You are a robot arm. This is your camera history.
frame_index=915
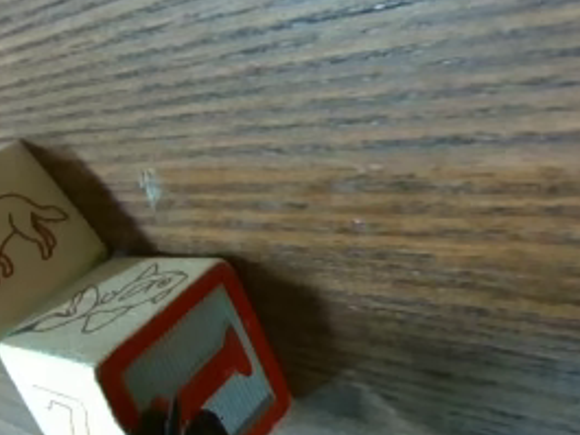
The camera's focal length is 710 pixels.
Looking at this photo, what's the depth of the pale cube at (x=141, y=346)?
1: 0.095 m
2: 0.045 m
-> 1
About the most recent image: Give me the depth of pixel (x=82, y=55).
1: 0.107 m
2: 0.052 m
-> 1
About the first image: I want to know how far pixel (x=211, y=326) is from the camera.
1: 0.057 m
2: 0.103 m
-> 2
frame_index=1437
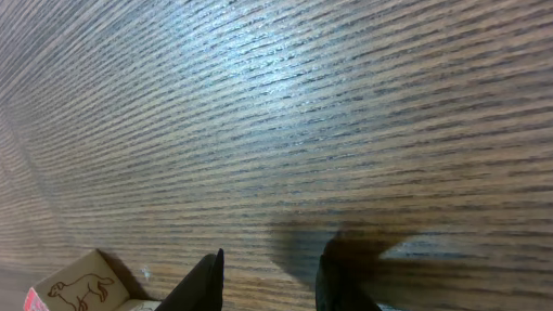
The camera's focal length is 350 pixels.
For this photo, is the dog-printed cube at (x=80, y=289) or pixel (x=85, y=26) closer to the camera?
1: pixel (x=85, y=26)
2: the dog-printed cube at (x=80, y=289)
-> 1
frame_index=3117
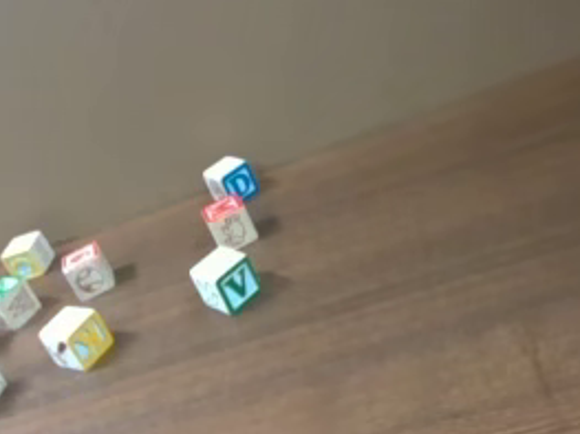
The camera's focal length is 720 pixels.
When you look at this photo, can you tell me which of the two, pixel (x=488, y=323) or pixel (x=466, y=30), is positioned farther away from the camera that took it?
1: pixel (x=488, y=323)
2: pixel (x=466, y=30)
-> 2
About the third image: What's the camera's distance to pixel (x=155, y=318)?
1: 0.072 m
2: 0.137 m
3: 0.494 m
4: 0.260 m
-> 3
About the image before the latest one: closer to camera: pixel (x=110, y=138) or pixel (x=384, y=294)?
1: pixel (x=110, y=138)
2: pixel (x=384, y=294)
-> 2
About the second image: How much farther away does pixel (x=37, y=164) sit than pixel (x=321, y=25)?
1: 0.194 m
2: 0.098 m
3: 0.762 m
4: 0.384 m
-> 2
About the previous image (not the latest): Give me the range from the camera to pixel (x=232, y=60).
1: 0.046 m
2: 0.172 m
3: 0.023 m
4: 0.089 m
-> 4
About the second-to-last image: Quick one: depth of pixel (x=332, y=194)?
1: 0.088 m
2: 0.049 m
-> 1
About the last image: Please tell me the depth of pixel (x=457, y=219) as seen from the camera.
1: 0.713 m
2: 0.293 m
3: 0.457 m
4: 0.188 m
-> 3
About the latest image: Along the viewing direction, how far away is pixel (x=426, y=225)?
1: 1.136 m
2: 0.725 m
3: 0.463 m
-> 3
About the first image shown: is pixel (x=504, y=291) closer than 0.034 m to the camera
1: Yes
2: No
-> 2
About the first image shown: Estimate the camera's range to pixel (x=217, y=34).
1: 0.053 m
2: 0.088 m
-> 2
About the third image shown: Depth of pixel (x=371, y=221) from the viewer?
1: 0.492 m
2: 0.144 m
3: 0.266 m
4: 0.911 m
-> 1
